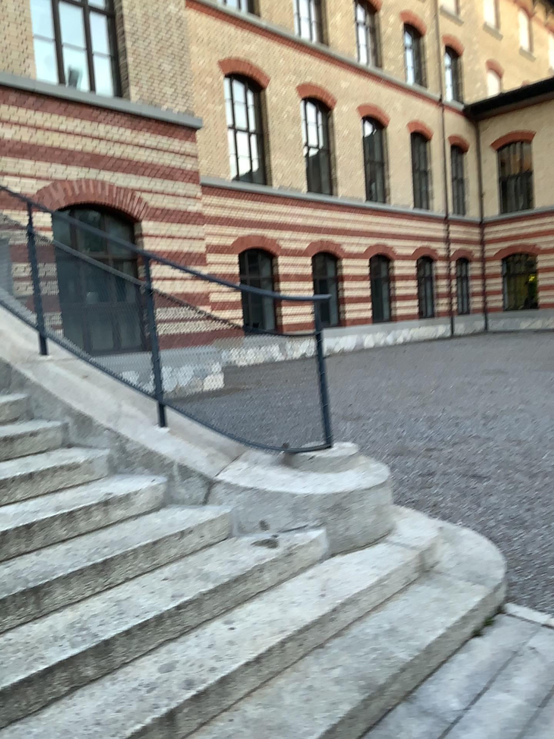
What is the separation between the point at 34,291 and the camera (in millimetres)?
4168

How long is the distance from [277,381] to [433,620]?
143cm

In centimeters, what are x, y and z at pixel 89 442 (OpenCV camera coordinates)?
(-101, 44, 333)

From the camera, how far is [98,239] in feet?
12.0

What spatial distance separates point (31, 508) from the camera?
273 centimetres

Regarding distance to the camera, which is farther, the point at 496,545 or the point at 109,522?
the point at 496,545

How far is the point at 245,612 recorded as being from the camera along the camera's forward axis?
2498 mm

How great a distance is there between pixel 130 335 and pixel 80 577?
1540 mm

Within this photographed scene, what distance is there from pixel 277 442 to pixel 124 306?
1209 millimetres

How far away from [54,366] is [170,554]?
1558 mm

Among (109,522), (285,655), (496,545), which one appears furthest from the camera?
(496,545)

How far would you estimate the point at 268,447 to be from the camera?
11.3ft

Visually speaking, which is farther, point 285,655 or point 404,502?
point 404,502

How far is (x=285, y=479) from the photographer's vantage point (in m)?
3.14

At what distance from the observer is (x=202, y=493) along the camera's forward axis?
3098 millimetres

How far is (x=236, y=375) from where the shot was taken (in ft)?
11.1

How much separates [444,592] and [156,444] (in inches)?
63.2

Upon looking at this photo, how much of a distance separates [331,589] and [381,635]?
0.90 feet

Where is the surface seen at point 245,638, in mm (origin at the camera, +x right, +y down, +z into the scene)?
(-115, 1044, 2314)

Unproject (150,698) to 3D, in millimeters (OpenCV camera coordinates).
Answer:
(-411, 1102, 2002)

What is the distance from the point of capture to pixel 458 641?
265 cm

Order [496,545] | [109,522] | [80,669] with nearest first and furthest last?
[80,669]
[109,522]
[496,545]
